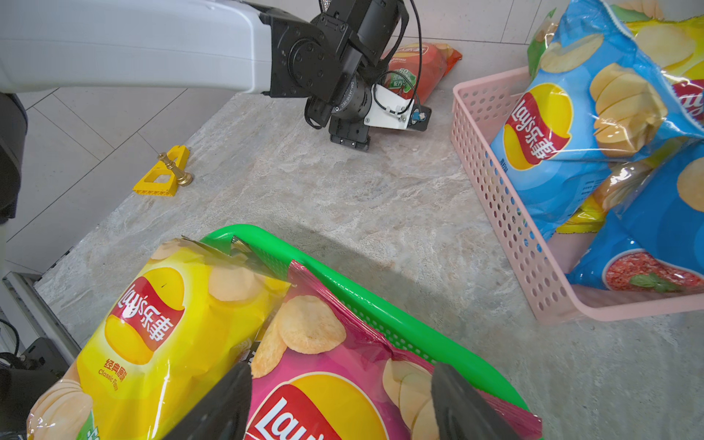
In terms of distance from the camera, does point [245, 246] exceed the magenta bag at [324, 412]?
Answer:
Yes.
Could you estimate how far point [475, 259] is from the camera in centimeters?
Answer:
It's about 32.9 cm away.
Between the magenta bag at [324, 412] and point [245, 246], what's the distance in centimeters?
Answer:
Looks like 20.0 cm.
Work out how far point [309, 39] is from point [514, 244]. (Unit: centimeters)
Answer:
Just about 30.9 cm.
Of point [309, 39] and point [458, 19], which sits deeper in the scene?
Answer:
Probably point [458, 19].
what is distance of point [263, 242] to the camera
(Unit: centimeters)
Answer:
Around 29.0 cm.
